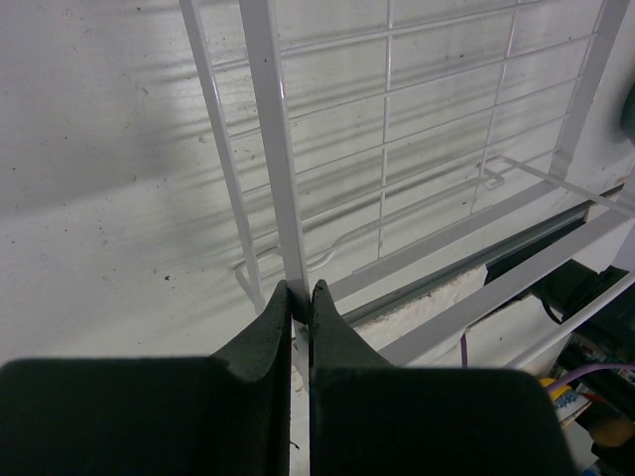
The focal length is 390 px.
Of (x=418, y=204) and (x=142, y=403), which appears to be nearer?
(x=142, y=403)

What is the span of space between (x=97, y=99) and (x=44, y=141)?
27 millimetres

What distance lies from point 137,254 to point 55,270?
1.42 inches

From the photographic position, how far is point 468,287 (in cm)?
42.1

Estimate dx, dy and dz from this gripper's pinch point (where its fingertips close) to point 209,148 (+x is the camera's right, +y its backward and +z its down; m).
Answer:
(-0.048, -0.042, -0.070)

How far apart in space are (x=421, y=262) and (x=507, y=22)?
0.644 feet

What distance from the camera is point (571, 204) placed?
48.2cm

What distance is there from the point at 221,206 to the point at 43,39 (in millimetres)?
102

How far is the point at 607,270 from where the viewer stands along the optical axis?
0.422 meters

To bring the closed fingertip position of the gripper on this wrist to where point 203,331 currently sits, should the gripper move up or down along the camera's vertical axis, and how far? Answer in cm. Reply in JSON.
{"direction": "down", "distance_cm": 3.5}

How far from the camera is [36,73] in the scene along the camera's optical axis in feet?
0.460

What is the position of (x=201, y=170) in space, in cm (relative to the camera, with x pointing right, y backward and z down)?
(-6.1, -19.4, -3.6)

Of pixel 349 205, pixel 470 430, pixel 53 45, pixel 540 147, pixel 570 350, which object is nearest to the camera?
pixel 470 430

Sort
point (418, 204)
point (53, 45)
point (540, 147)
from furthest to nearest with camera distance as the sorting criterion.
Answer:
point (540, 147) → point (418, 204) → point (53, 45)

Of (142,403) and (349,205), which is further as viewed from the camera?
(349,205)

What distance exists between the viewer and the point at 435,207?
32.1 cm

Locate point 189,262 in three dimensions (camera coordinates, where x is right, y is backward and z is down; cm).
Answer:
(-7.6, -21.8, 1.2)

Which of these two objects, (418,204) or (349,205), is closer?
(349,205)

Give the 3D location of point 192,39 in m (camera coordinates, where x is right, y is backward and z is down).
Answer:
(-0.053, -0.155, -0.082)

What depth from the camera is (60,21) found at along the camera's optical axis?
0.136m

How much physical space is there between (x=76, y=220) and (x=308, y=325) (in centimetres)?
12.2

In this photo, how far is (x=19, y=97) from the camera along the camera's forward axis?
0.141 metres

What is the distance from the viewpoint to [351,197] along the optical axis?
0.262m

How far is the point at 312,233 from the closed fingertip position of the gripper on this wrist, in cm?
11.5

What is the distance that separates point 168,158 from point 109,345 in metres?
0.115

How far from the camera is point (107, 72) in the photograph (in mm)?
151

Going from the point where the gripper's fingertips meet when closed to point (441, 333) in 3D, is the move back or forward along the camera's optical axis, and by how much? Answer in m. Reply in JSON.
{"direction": "forward", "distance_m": 0.049}
